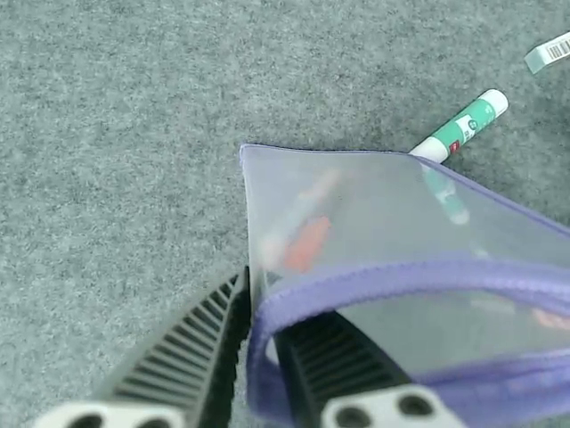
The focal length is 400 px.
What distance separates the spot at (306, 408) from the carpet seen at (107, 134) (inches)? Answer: 10.5 inches.
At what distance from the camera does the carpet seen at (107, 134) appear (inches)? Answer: 11.5 inches.
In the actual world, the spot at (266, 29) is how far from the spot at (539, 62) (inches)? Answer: 8.1 inches.
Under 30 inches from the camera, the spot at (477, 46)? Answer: Yes.
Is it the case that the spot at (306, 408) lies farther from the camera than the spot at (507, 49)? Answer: No.
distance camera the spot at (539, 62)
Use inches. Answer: 11.9 inches.
